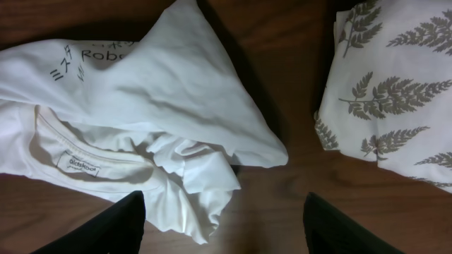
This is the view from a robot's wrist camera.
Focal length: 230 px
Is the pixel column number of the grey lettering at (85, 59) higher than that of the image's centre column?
no

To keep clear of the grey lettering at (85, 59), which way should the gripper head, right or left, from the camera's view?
right

